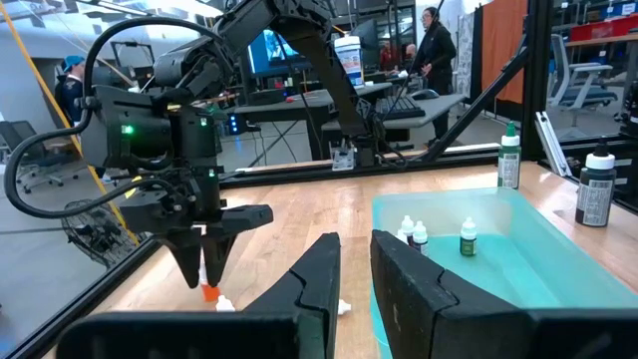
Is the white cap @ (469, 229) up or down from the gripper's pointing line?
down
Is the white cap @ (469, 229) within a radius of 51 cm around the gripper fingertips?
yes
